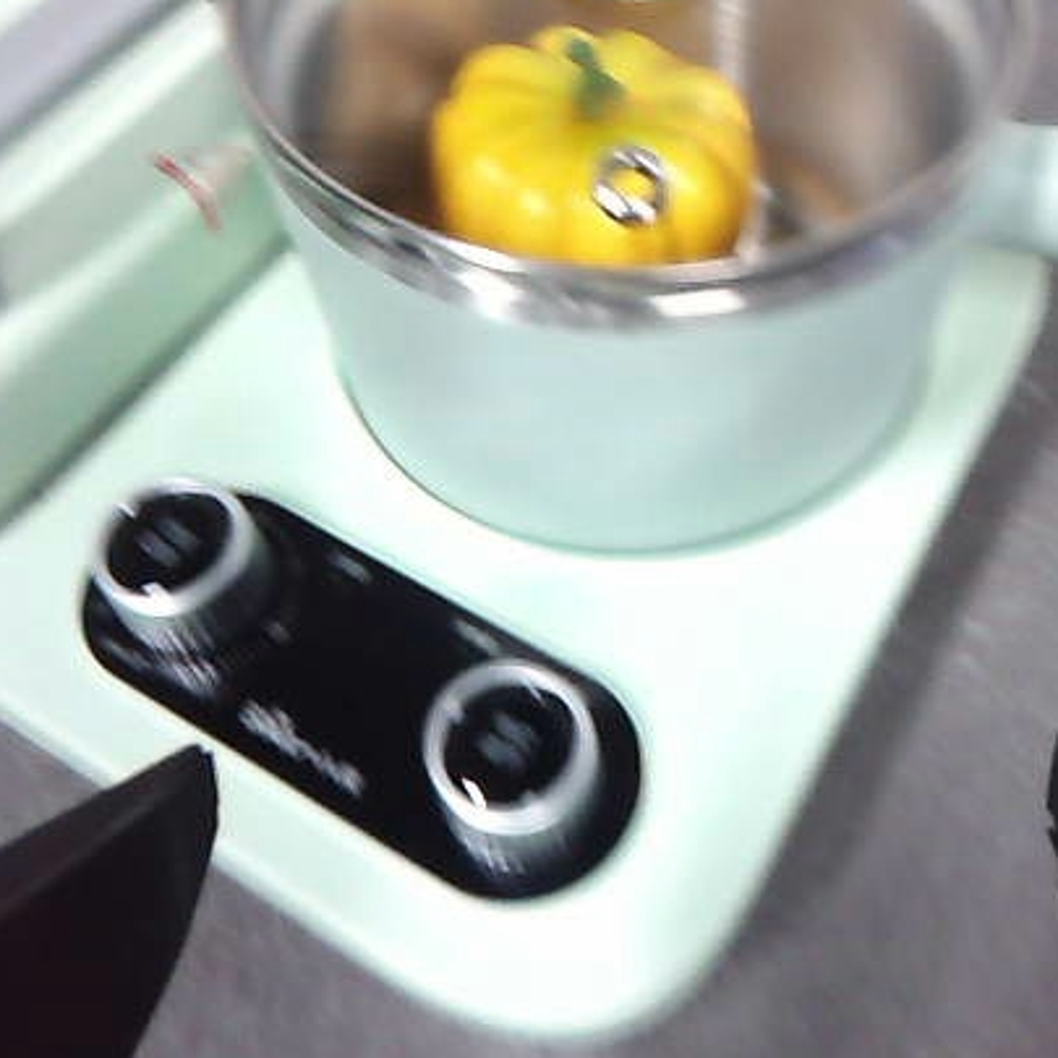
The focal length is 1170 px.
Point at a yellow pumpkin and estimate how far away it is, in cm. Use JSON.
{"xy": [589, 147], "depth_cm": 26.7}
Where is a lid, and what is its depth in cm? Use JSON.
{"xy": [860, 16], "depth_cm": 26.6}
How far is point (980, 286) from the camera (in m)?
0.317
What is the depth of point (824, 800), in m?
0.298
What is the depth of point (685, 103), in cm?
27.8
